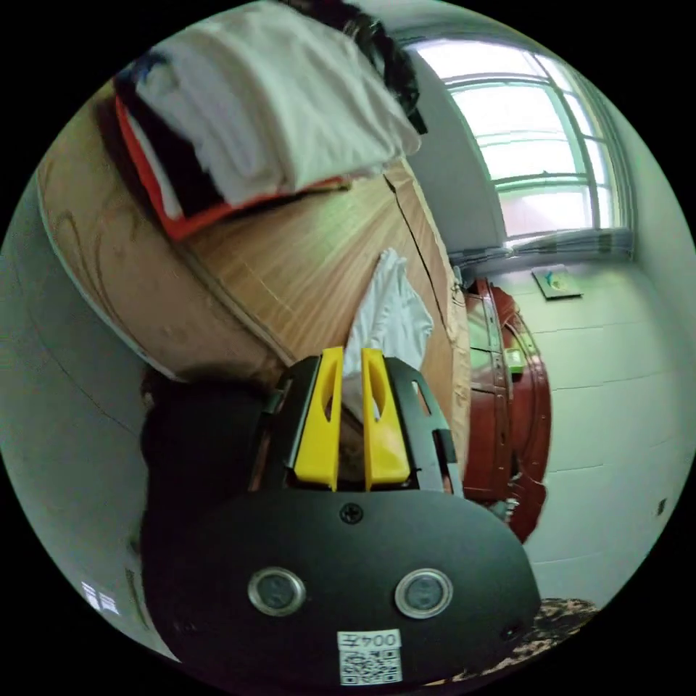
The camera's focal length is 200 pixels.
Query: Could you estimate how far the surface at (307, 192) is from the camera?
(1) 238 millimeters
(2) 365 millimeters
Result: 2
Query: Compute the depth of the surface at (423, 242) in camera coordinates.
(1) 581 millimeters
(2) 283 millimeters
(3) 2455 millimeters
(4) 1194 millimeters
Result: 4
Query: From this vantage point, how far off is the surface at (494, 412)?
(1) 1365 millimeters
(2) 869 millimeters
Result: 1
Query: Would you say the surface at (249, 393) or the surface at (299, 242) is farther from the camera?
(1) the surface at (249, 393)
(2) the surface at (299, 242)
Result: 2
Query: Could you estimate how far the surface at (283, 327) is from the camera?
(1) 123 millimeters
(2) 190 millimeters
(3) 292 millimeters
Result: 3
